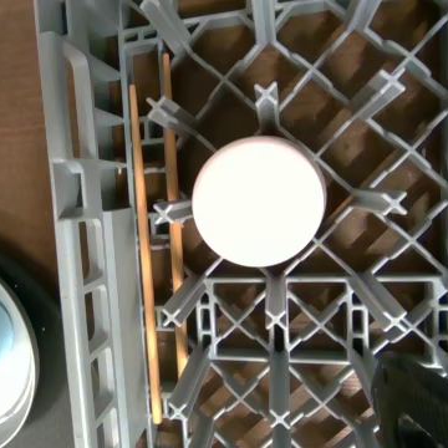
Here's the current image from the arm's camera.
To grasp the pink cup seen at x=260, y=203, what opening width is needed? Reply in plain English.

The span of the pink cup seen at x=260, y=203 from edge to edge is 5.8 cm.

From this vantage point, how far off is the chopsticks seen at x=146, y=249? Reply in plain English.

The camera sees the chopsticks seen at x=146, y=249 at a depth of 28.3 cm.

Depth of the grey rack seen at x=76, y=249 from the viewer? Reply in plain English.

The z-distance from the camera to the grey rack seen at x=76, y=249 is 21.6 cm.

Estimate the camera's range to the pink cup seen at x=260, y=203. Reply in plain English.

Relative to the camera, the pink cup seen at x=260, y=203 sits at a depth of 17.6 cm.

